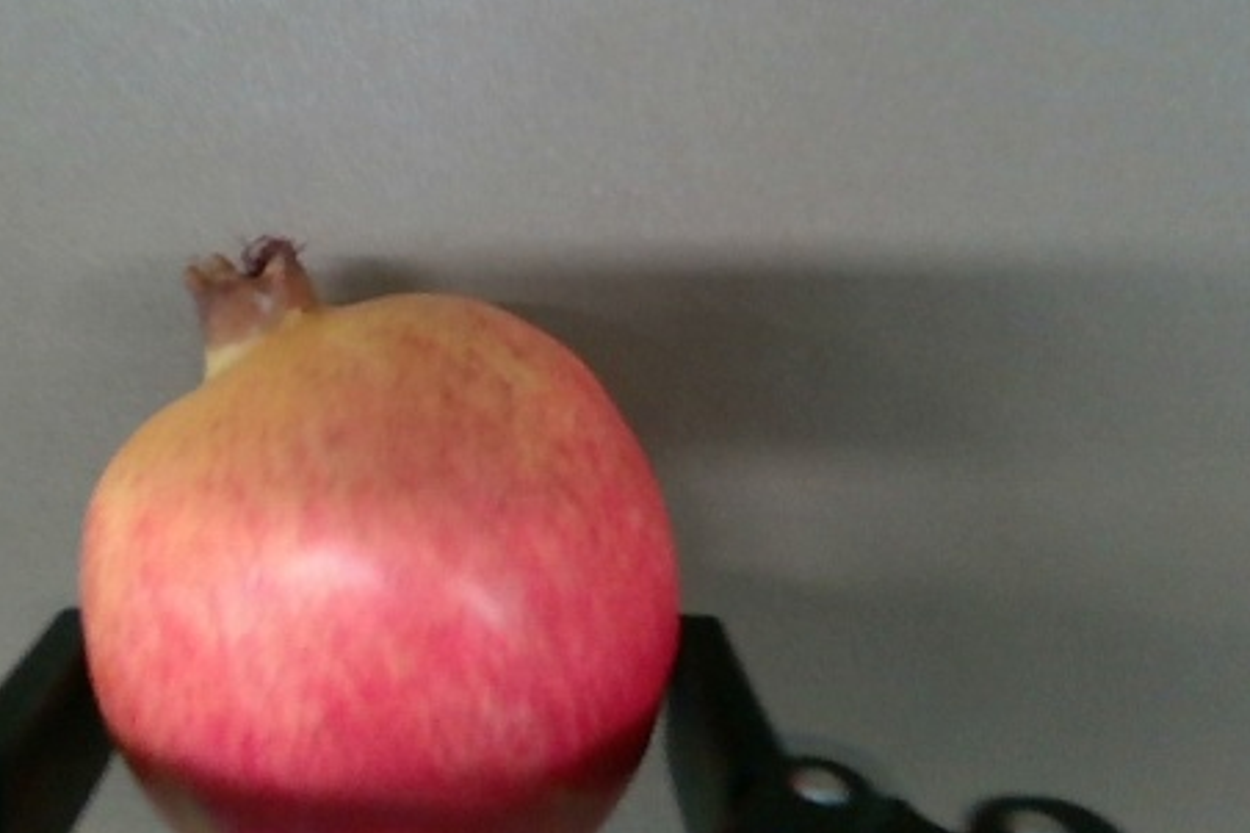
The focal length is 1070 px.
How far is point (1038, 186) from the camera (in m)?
0.162
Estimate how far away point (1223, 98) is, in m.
0.158
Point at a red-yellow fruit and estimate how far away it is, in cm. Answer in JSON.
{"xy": [380, 563], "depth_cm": 11.1}
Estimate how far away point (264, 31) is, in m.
0.169
